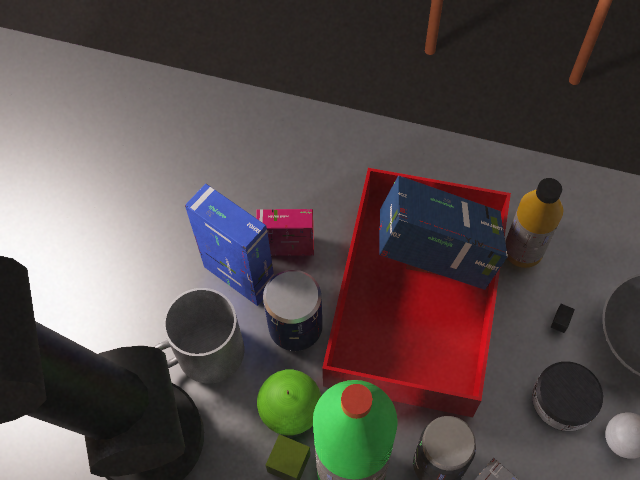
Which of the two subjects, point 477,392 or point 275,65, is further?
point 275,65

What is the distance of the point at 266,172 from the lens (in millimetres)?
1329

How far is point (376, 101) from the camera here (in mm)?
2272

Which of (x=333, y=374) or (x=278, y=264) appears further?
(x=278, y=264)

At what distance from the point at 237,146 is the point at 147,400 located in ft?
1.592

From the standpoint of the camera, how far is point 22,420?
116.5 cm

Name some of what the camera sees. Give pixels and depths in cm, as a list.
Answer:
- ball (624, 435): 109.1 cm
- box (288, 231): 119.9 cm

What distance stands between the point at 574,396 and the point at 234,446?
0.440m

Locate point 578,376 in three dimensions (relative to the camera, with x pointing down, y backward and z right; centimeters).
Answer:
(17.6, -114.3, 33.3)

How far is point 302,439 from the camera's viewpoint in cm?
114.8

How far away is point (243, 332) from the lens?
1.215 meters

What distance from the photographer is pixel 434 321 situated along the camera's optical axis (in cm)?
121.5

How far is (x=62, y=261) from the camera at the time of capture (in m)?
1.268

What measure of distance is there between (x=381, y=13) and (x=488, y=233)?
4.589 ft

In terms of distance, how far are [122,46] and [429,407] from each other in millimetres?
1562

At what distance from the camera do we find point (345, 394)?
0.854 m

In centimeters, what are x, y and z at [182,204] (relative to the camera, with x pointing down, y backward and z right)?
(-5.2, -130.7, -20.2)

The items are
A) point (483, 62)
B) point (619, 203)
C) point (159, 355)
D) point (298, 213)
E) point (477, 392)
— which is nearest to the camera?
point (159, 355)
